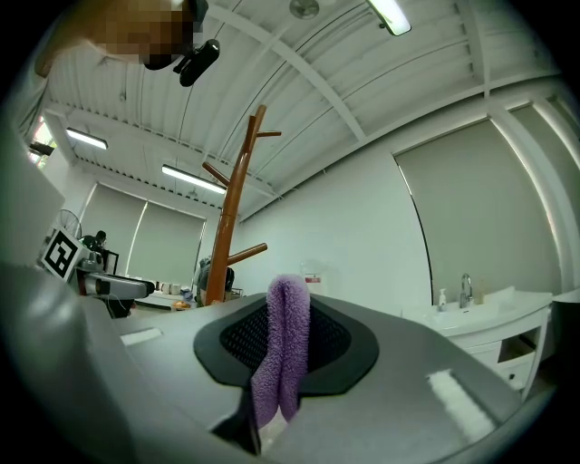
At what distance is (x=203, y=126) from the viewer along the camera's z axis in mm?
1420

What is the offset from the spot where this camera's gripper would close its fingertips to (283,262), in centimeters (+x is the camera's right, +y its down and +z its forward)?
(-11.3, 50.9, 206.8)

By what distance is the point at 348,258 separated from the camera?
1.41 m

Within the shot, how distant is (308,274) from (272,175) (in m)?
1.82

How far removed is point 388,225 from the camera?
1.19 meters

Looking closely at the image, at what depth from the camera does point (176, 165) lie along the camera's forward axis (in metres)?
2.02

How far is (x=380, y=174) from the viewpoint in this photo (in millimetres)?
1367

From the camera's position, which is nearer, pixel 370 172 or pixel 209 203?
pixel 370 172

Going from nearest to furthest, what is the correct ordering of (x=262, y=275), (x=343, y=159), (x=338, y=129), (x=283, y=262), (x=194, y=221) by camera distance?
1. (x=338, y=129)
2. (x=343, y=159)
3. (x=283, y=262)
4. (x=262, y=275)
5. (x=194, y=221)

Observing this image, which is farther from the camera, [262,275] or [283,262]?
[262,275]

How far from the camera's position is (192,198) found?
3.18m

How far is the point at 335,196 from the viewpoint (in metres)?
1.77

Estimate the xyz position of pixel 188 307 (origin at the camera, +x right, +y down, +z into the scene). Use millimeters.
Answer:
(-2152, 1682, 2239)

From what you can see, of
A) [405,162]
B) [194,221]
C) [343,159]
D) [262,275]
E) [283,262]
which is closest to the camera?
[405,162]

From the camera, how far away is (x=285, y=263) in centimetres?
212.9

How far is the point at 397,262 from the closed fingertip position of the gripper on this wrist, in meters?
1.37

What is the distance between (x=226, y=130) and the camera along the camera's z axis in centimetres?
153.1

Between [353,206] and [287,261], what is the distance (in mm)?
1260

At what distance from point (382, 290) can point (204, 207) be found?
4132 millimetres

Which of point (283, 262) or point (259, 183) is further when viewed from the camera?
point (259, 183)

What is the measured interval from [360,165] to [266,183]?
1.72 meters

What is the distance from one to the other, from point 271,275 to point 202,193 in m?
2.51

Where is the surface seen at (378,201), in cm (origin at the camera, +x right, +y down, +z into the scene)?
(94.9, -28.2, 132.4)

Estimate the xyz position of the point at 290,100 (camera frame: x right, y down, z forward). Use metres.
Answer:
(-0.002, -1.419, 1.197)

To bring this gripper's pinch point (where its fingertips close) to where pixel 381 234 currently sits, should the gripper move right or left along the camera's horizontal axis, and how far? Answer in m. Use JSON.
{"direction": "right", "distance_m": 0.916}

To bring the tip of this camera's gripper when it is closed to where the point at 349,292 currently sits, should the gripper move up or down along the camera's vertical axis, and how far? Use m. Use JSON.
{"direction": "down", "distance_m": 0.623}

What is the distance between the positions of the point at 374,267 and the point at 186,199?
13.776ft
